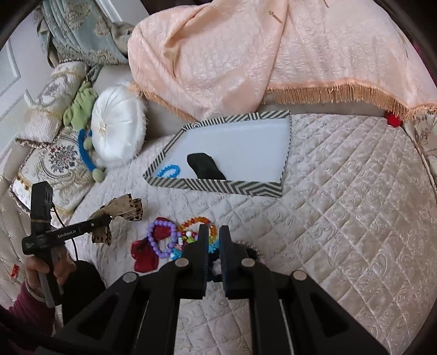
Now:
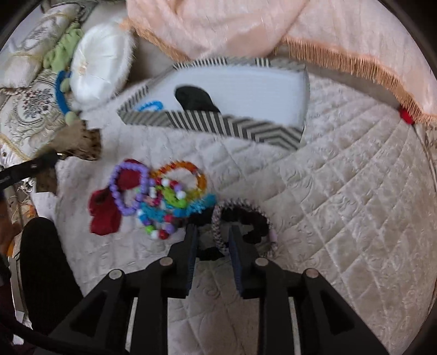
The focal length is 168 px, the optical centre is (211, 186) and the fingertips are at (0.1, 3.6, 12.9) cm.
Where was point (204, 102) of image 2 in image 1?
[210, 169]
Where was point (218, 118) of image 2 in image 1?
[221, 183]
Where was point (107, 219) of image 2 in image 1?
[147, 261]
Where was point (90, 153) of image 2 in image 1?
[134, 216]
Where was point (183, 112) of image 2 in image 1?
[195, 180]
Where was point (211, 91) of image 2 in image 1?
[215, 154]
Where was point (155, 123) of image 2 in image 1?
[176, 186]
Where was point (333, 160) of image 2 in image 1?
[313, 197]
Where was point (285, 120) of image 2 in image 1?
[273, 172]
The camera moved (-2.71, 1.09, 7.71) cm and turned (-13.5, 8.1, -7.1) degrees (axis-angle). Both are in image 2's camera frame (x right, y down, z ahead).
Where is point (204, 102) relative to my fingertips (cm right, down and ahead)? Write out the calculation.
Same point in image 1: (210, 169)
Lens distortion: too large to triangulate
Estimated depth ≈ 19.4 cm
Right of the camera ≈ -0.9 cm
Down from the camera ≈ -10.7 cm
From the fingertips = (right, down, depth) - fingertips = (-0.9, -10.7, 19.4) - (0.1, 3.6, 12.9) = (-1.0, -14.3, 6.5) cm
Between the fingers? no
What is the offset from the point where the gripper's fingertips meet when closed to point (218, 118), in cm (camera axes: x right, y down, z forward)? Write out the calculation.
Same point in image 1: (221, 183)
Lens distortion: too large to triangulate
Estimated depth ≈ 18.8 cm
Right of the camera ≈ 0.9 cm
Down from the camera ≈ -8.1 cm
From the fingertips = (right, down, depth) - fingertips = (0.9, -8.1, 18.8) - (0.1, 3.6, 12.9) = (0.8, -11.7, 5.9) cm
Between the fingers? no
